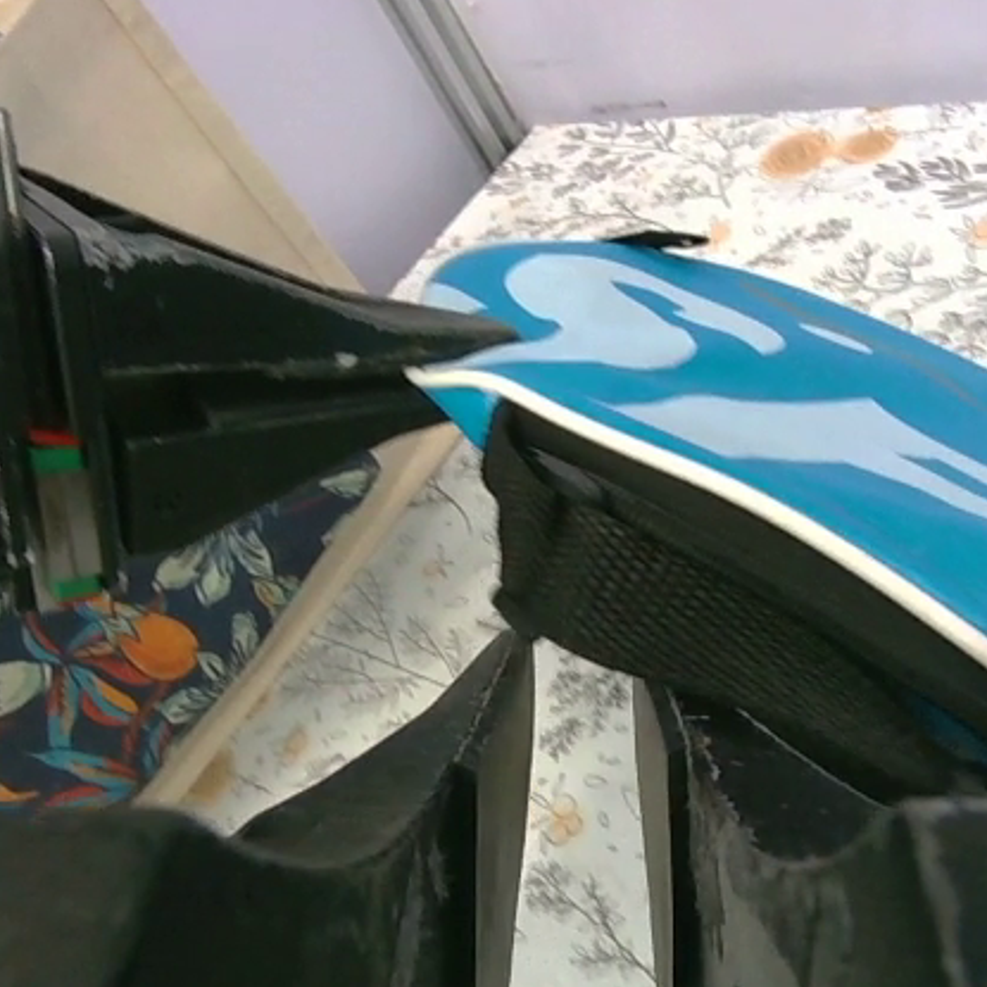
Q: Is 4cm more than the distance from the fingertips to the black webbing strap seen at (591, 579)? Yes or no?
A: yes
